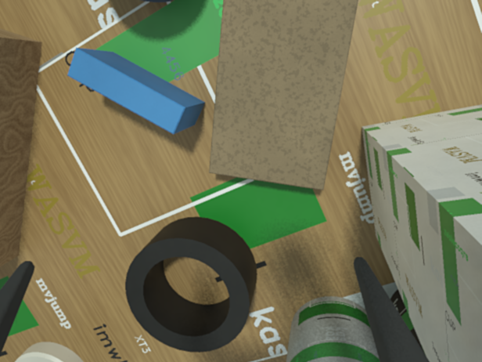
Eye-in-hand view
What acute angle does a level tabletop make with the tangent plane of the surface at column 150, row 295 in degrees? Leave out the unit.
90
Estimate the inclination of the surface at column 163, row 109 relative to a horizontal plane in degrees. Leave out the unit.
0
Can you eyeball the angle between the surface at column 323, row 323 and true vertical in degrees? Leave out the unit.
2
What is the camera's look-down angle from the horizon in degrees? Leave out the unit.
72
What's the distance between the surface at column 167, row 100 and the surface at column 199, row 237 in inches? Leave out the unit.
4.4
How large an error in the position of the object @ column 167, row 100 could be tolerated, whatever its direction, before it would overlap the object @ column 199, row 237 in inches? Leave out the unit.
3.3
